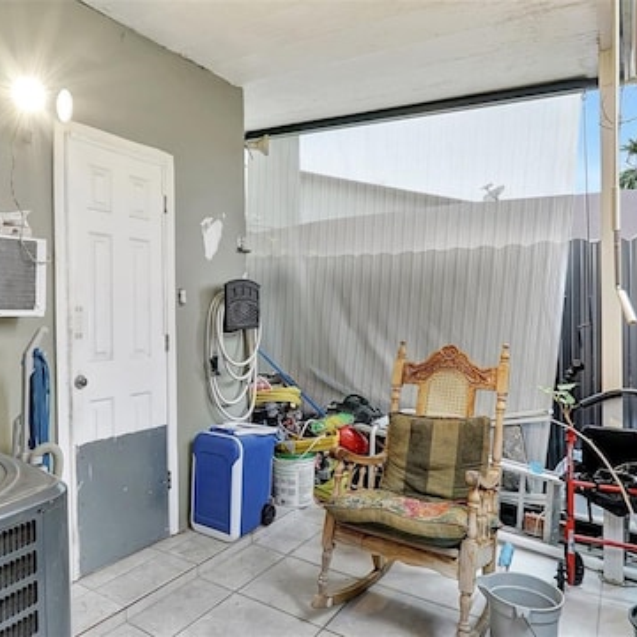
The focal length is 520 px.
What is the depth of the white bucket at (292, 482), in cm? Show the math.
Edge pixels: (294, 457), (294, 508)
Physical size ~ 36.2 cm
Apparent size = 508 - 457 = 51 px
Depth = focal length * physical size / apparent size = 520 * 36.2 / 51 = 369.1 cm
